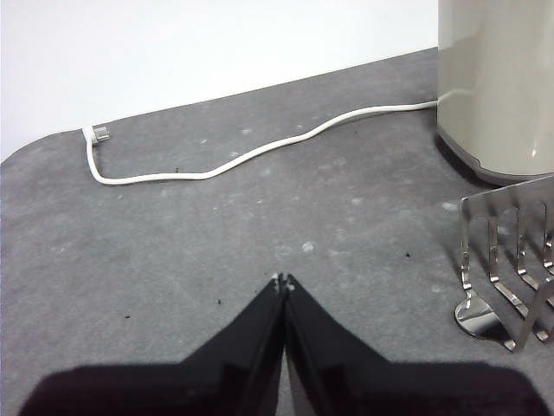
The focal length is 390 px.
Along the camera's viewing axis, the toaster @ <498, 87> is 11.3 inches out.
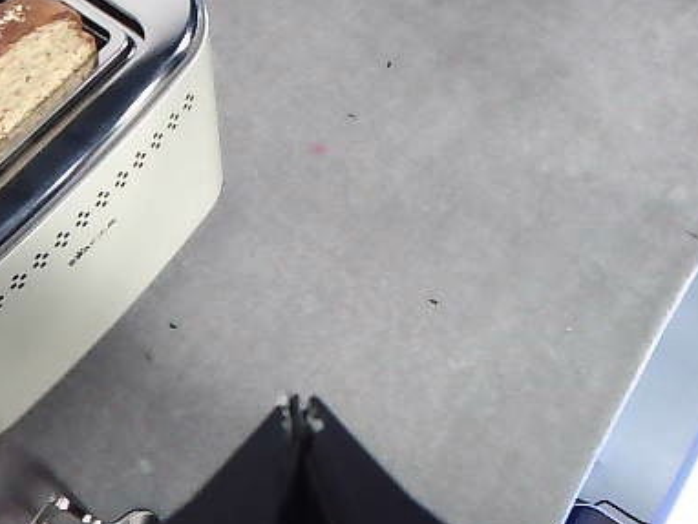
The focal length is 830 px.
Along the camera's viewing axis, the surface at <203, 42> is 15.7 inches out.
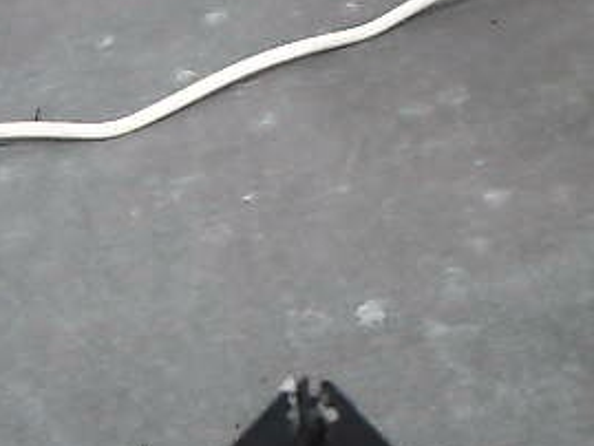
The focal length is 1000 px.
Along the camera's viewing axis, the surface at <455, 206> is 14.3 inches out.
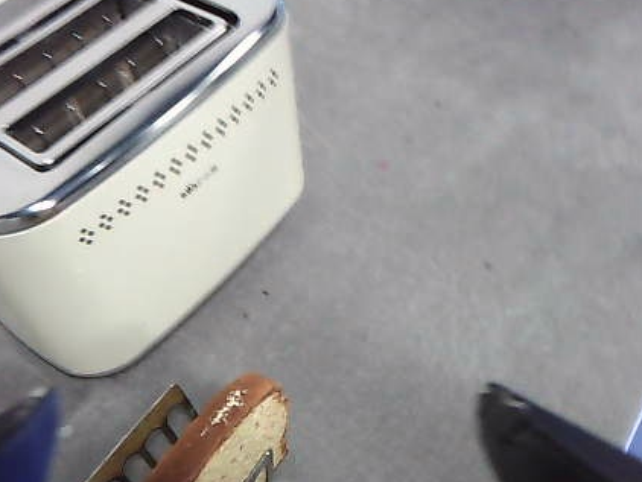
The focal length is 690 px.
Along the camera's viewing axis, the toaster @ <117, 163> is 14.2 inches out.
